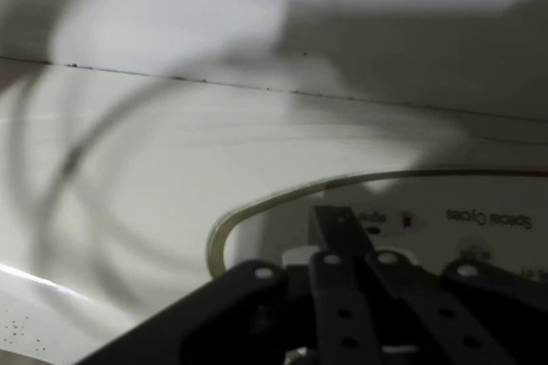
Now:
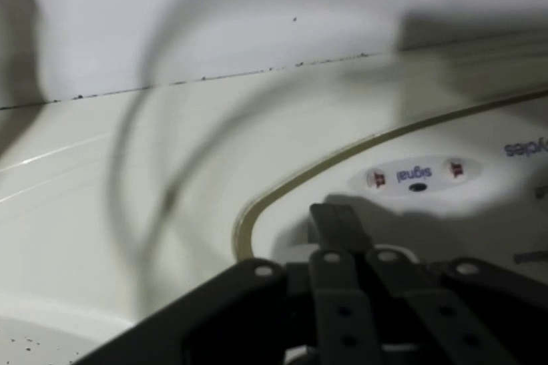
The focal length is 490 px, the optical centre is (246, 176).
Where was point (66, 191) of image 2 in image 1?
[47, 161]
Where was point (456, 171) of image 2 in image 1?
[405, 223]
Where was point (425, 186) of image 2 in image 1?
[379, 230]
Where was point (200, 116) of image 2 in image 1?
[194, 117]
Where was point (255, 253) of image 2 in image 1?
[226, 265]
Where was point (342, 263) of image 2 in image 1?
on the gripper
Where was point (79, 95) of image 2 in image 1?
[74, 64]
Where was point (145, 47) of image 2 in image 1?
[158, 38]
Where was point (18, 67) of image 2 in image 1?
[18, 21]
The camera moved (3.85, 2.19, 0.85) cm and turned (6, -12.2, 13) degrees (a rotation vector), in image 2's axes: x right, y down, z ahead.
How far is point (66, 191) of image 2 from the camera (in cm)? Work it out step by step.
In image 1: (47, 161)
Lens distortion: small
Without the rotation = (47, 161) rotated by (-6, 12.2, -13) degrees = (166, 243)
Shift in x = 166 - 66 = 100 px
Pixels from centre = 166 - 246 = -80 px
Depth = (focal length * move right - pixels from centre * move ahead) / shift = (490 * 3.85 - (-80) * 0.85) / 100 = (1886.5 - (-68)) / 100 = 1954.5 / 100 = 19.5 cm
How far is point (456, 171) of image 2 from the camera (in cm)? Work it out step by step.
In image 1: (405, 223)
Lens distortion: small
Without the rotation = (405, 223) rotated by (-6, 12.2, -13) degrees = (547, 228)
Shift in x = 547 - 456 = 91 px
Pixels from centre = 547 - 246 = 301 px
Depth = (focal length * move right - pixels from centre * move ahead) / shift = (490 * 3.85 - 301 * 0.85) / 91 = (1886.5 - 255.85) / 91 = 1630.65 / 91 = 17.9 cm
